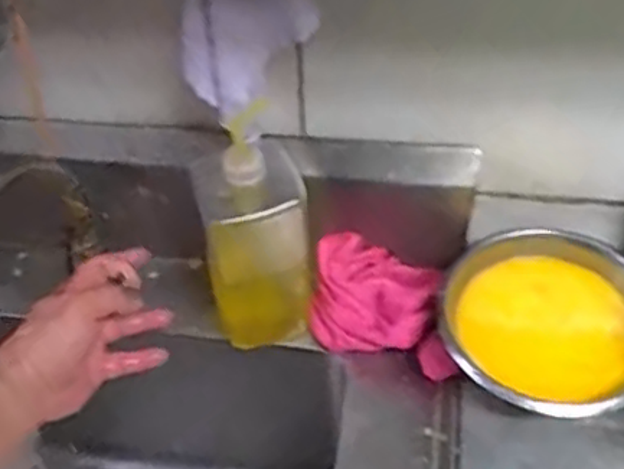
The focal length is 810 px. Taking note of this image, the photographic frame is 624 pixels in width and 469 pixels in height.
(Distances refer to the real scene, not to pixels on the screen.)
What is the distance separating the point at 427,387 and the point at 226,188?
0.248 metres

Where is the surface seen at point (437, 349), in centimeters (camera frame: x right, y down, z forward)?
(10.5, 9.7, 69.5)

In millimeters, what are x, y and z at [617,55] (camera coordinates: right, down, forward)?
(277, -163, 754)

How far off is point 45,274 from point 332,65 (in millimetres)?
371

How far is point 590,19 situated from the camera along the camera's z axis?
0.731 m

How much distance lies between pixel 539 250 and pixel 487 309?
0.063 meters

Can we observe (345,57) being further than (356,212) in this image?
No

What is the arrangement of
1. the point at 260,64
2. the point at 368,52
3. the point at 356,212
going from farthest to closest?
the point at 356,212 > the point at 368,52 > the point at 260,64

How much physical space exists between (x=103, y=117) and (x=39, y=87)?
67 mm

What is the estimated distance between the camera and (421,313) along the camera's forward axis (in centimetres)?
69.9

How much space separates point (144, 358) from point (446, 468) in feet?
0.881

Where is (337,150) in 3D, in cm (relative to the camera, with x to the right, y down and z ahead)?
(2.2, -7.1, 68.9)

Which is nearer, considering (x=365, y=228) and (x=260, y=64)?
(x=260, y=64)

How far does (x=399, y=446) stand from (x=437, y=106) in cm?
29.1

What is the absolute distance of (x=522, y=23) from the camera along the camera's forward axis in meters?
0.716

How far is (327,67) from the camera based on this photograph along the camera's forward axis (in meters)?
0.651

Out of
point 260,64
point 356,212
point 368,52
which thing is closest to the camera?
point 260,64

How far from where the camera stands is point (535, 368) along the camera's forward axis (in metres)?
0.650

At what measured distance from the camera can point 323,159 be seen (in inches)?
27.18

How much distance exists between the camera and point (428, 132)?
0.721m

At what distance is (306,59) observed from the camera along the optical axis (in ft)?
2.087

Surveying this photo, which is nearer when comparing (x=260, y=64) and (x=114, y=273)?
(x=260, y=64)

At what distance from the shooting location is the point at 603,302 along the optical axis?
0.646m
